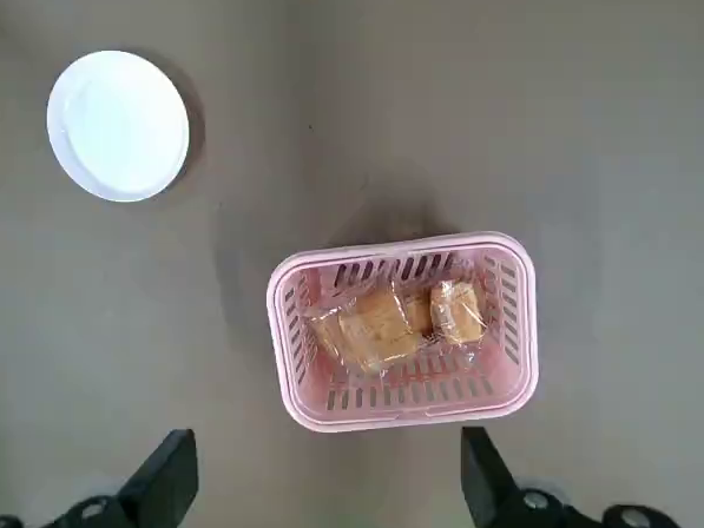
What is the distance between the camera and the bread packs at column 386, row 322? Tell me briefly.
Depth: 498mm.
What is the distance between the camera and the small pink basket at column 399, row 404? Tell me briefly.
Depth: 494mm.
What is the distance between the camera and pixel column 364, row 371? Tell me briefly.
Depth: 545mm.
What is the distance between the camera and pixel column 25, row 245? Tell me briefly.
Depth: 637mm.
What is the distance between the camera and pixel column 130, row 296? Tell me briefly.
Depth: 641mm.
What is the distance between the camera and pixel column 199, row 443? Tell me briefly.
Depth: 680mm.
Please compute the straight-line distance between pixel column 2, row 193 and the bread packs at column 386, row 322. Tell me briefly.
It comes to 553mm.
